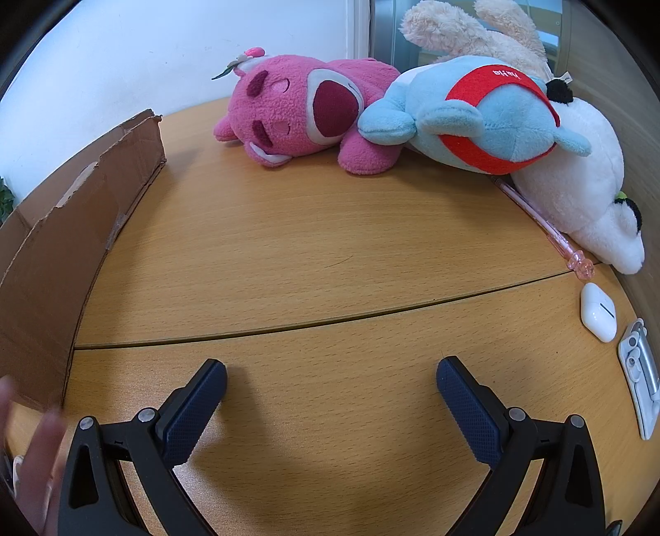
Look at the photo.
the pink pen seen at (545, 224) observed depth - 7 inches
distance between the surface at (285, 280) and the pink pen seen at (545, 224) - 9 inches
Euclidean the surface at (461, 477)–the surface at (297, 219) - 7 inches
